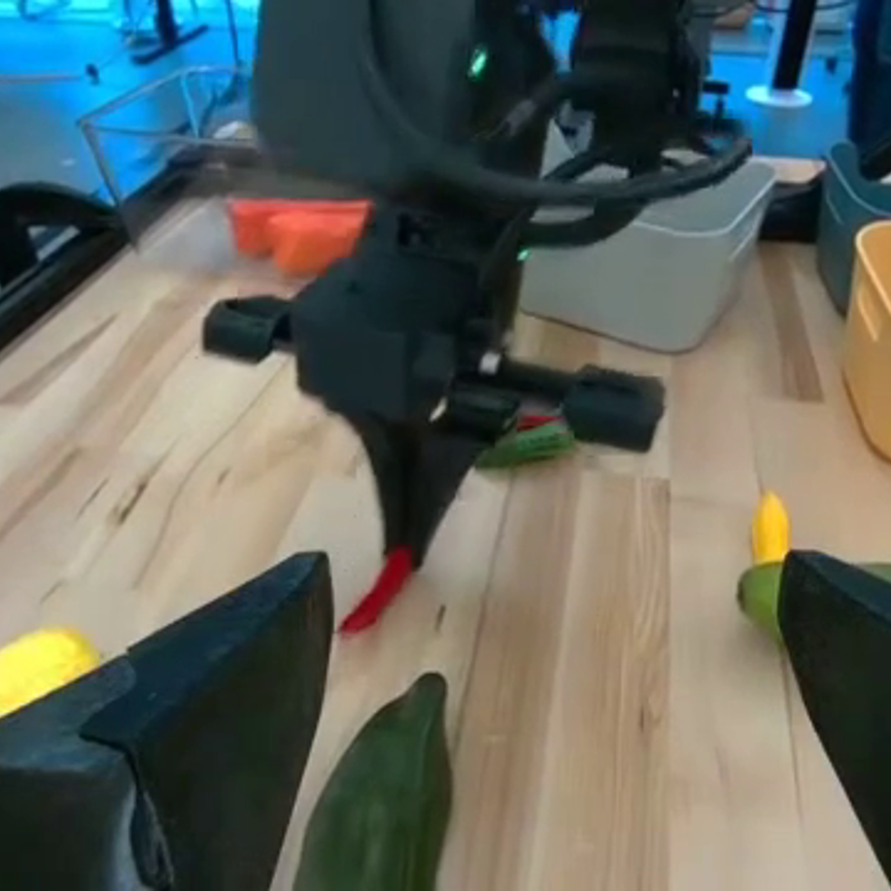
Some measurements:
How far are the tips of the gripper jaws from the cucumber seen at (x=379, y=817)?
About 164 millimetres.
